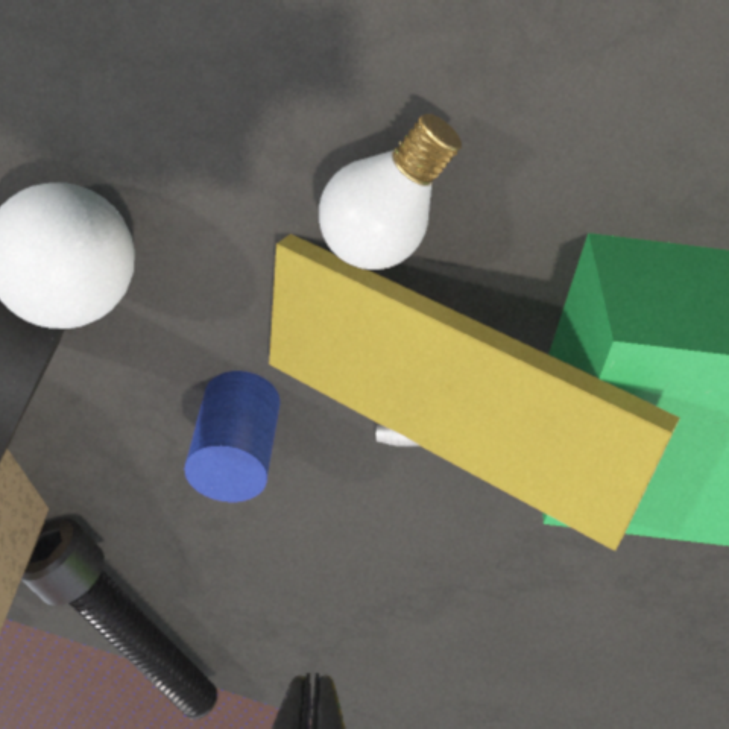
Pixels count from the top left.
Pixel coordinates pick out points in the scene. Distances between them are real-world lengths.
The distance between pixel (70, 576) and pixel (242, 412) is 119 mm.
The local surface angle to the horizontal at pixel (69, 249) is 48 degrees.
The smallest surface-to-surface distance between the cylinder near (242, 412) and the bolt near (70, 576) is 85 mm.
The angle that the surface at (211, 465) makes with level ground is 0 degrees.
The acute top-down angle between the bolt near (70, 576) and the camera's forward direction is 27 degrees.
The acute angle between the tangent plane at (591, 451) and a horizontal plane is 30 degrees.
